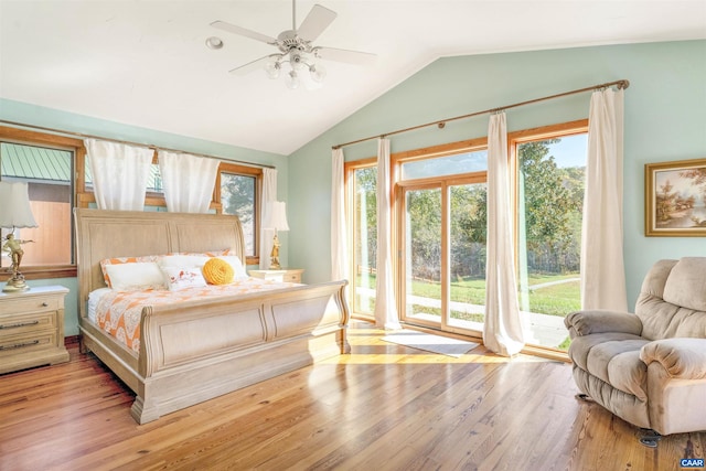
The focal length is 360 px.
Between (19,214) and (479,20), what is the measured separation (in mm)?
4541

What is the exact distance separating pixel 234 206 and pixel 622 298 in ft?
16.4

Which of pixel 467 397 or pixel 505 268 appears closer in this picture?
pixel 467 397

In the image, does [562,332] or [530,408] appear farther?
[562,332]

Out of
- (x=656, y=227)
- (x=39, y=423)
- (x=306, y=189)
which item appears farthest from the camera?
(x=306, y=189)

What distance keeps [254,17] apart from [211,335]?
2.73 metres

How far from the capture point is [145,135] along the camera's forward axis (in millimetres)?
4570

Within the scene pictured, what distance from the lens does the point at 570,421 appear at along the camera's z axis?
7.91 ft

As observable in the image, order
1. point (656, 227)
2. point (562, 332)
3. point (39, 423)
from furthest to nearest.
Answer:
point (562, 332)
point (656, 227)
point (39, 423)

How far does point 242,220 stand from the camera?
577 centimetres

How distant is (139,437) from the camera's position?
7.32ft

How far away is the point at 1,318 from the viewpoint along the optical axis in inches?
125

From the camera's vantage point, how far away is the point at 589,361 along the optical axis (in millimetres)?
2516

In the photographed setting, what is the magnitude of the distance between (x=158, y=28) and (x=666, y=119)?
4.43m

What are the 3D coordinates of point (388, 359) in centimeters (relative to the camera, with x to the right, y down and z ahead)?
(36, 124, 363)

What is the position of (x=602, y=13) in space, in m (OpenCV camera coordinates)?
(1.97, -1.75, 2.86)

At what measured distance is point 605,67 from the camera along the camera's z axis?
3354 mm

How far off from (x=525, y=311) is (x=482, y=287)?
0.55 m

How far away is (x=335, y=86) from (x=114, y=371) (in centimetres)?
384

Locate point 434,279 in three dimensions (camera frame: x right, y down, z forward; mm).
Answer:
(1064, 579, 4762)

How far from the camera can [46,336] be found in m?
3.41

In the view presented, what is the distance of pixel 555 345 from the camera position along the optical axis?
3748mm

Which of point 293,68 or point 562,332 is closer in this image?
point 293,68
